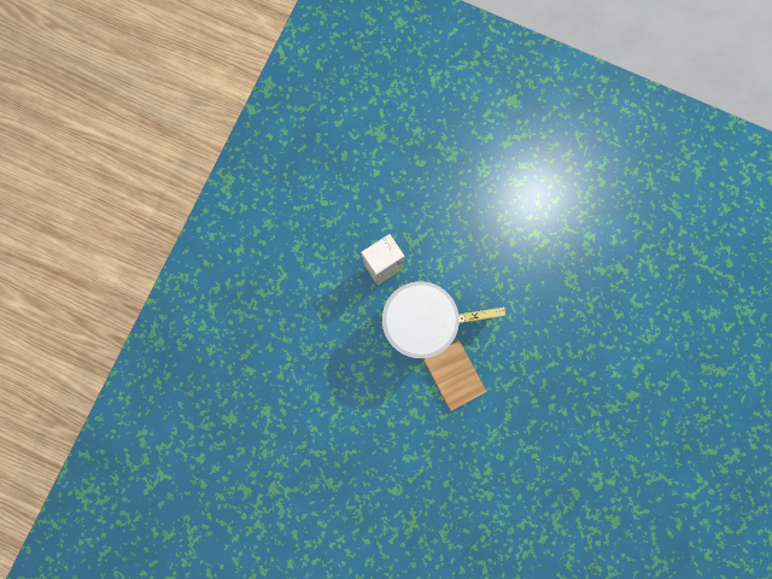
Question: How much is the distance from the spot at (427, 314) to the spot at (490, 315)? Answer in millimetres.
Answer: 82

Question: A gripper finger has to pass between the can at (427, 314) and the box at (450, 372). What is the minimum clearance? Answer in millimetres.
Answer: 4

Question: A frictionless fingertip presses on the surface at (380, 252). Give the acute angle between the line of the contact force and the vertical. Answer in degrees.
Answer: 0

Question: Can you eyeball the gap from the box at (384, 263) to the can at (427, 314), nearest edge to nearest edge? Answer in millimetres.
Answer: 24

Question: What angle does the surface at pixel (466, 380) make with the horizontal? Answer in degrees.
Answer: 0

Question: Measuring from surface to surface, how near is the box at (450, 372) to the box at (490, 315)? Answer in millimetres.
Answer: 19

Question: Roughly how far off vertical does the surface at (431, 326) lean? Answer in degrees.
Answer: 90

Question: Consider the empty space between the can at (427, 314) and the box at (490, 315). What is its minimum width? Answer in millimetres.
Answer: 4

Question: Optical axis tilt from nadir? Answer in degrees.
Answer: 6

